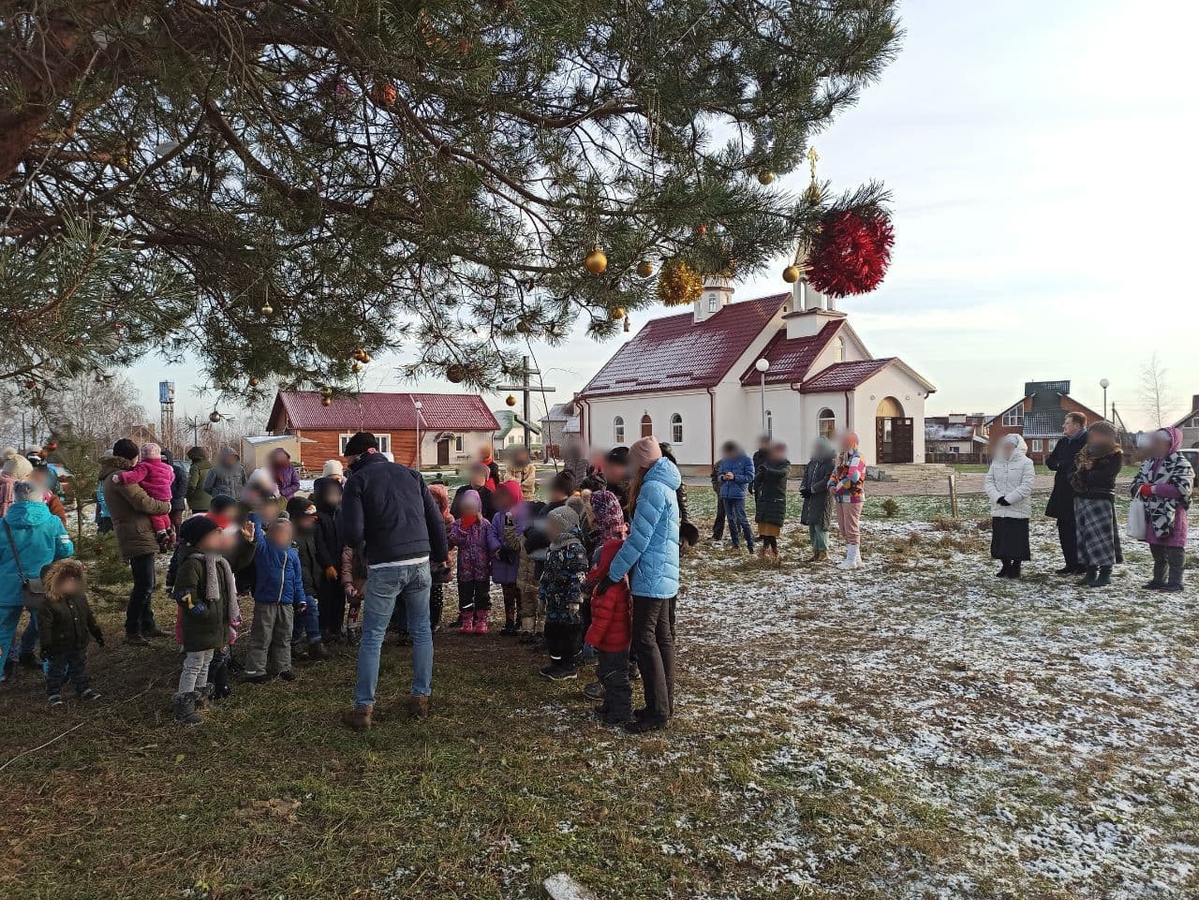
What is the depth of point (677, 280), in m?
4.285
